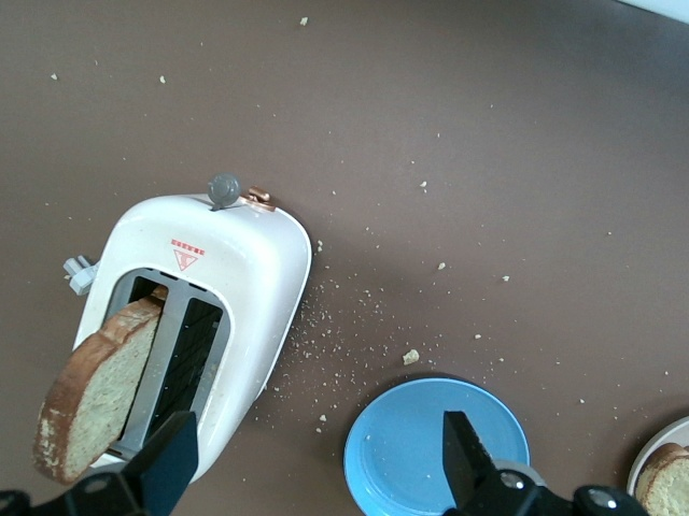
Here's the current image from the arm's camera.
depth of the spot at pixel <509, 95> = 407 millimeters
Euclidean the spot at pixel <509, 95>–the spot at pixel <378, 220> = 178 millimeters
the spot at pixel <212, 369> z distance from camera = 298 millimeters
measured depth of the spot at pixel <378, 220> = 434 millimeters
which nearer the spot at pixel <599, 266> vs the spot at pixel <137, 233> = The spot at pixel <137, 233>
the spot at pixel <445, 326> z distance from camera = 447 millimeters
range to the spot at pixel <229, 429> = 321 millimeters
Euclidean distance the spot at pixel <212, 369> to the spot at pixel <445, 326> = 251 millimeters
